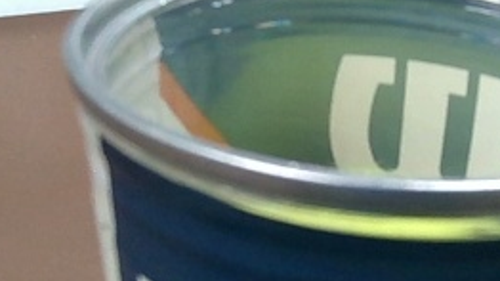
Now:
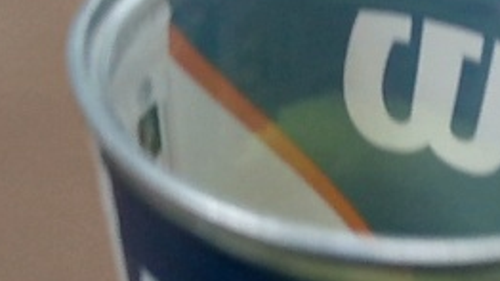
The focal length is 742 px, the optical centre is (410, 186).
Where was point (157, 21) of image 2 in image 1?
moved
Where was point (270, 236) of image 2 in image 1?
moved
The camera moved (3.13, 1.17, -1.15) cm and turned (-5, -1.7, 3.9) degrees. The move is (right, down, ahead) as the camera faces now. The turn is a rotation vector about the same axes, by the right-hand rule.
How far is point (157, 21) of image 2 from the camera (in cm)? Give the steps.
In image 1: it moved, so can't triangulate
Depth by eye ≈ 11.5 cm
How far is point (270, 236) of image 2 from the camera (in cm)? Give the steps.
In image 1: it moved, so can't triangulate
Depth by eye ≈ 8.1 cm
